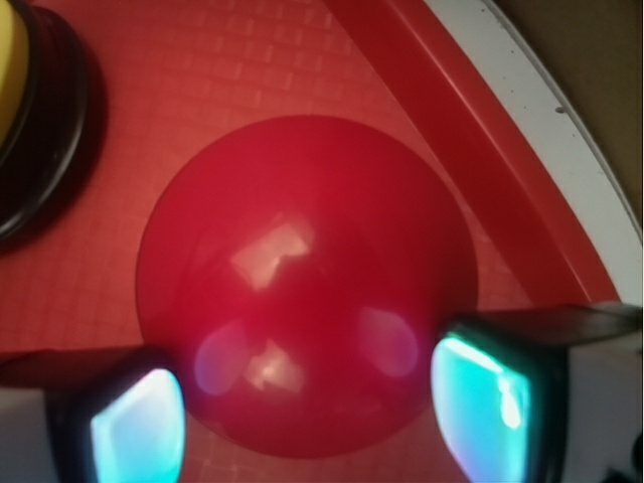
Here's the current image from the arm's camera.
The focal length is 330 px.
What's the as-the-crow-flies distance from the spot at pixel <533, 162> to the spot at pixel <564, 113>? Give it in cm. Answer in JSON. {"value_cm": 5.0}
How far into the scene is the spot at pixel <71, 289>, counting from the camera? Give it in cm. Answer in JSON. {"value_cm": 9.8}
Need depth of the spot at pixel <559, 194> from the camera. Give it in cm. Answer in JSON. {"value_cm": 8.6}
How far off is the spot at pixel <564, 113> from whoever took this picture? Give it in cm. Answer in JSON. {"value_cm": 11.3}
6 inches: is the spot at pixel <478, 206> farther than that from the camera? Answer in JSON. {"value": false}
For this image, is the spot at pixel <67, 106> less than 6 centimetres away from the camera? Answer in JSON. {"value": false}
